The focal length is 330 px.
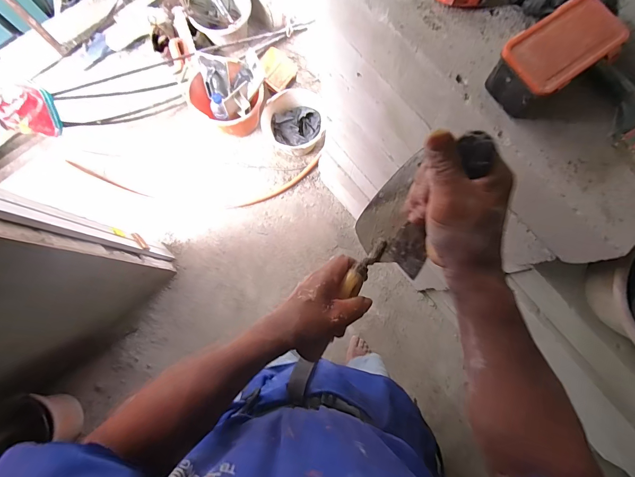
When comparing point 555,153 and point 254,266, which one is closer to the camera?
point 555,153

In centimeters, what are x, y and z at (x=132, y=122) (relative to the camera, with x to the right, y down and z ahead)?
(-78.4, -49.0, 140.5)

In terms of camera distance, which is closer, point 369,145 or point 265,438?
point 265,438

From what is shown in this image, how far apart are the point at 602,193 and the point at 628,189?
0.034m

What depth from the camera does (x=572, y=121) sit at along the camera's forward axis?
446mm

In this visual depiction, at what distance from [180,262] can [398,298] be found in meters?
0.886

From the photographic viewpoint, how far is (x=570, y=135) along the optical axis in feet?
1.459

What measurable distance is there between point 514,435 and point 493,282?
5.28 inches

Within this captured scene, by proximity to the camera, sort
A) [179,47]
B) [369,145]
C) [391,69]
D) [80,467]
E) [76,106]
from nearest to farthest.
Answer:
[80,467]
[391,69]
[369,145]
[76,106]
[179,47]

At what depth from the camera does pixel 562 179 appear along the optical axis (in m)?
0.438

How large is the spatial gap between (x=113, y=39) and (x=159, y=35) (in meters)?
0.260

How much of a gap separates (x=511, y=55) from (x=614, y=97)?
0.173m

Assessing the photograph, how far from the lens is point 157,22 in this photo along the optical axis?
1441mm

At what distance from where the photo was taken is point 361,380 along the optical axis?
508 millimetres

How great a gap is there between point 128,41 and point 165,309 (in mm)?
1242

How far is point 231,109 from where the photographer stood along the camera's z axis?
1249 millimetres

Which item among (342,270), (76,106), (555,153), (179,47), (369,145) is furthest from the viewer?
(179,47)

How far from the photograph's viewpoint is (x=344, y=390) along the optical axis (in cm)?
46.4

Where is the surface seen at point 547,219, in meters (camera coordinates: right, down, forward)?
(0.332, -0.028, 0.479)

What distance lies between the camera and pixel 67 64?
1435 mm

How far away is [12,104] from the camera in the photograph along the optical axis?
3.588 feet

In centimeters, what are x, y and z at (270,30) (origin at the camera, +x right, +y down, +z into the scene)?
(-21.2, -92.9, 148.6)

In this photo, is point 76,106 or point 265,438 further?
point 76,106
